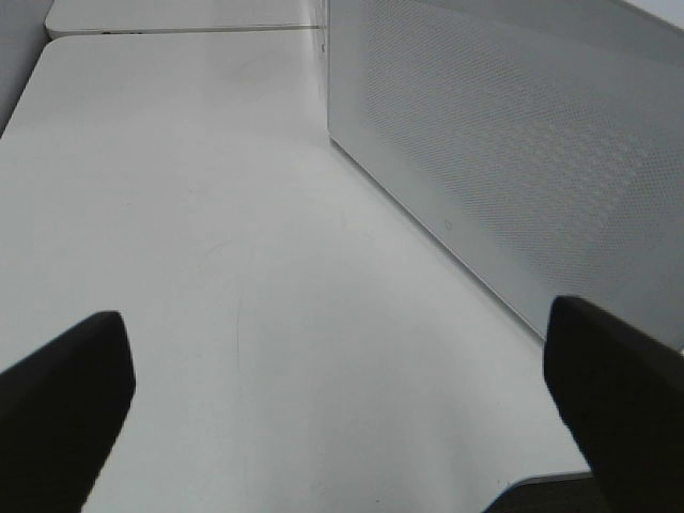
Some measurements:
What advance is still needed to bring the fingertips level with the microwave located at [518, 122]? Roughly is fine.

~23 centimetres

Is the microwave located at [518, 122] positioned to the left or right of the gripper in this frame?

Right

